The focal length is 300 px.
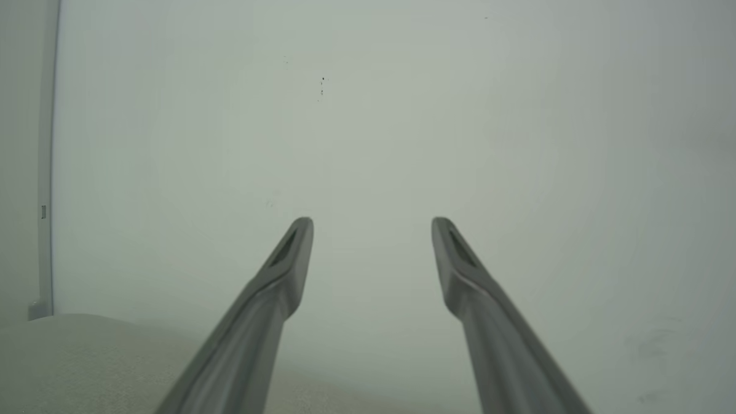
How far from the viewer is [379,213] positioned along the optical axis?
59.2 cm

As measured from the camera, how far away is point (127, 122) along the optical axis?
0.754 meters

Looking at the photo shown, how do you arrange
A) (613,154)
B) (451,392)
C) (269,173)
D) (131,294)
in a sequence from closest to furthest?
(613,154)
(451,392)
(269,173)
(131,294)

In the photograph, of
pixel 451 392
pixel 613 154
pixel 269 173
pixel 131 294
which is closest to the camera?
pixel 613 154

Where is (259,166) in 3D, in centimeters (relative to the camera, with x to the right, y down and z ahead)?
(-23.7, -8.9, 65.8)

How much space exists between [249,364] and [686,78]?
0.704 m

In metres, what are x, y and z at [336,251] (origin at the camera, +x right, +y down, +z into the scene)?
(-0.066, 0.092, 0.616)

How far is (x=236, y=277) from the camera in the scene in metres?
0.679

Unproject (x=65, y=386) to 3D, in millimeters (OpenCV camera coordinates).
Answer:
(-401, 238, 372)

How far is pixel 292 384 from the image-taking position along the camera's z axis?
0.451 metres

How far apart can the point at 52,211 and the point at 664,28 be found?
146.8 cm

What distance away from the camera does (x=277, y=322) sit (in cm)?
7.9

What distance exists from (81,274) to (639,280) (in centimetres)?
130.5

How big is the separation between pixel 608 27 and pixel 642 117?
16.1 cm

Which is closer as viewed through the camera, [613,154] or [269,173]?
[613,154]

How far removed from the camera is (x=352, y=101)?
0.600 metres

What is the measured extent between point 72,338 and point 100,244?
389mm

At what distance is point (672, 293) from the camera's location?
468mm

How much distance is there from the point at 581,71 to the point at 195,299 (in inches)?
36.23

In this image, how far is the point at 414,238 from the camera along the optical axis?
1.888ft

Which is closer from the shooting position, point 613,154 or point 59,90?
point 613,154

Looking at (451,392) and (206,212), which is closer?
(451,392)

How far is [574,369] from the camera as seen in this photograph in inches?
20.00
